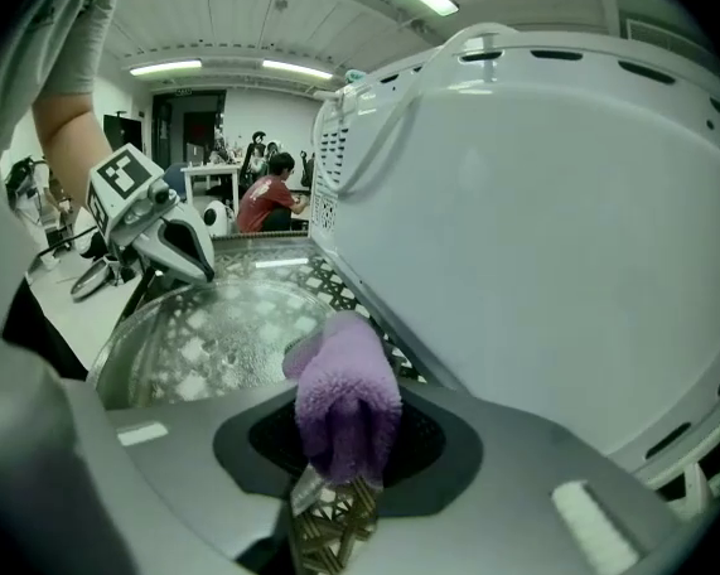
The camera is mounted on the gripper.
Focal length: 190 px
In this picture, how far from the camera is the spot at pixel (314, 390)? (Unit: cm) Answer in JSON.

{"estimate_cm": 6.8}

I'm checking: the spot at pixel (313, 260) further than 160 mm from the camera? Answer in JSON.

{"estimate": true}

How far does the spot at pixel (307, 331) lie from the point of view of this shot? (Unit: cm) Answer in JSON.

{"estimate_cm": 20.4}

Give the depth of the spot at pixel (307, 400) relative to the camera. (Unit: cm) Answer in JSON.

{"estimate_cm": 6.6}

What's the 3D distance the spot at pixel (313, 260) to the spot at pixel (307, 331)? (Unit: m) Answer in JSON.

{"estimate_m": 0.180}

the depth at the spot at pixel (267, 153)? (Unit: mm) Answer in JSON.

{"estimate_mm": 2589}

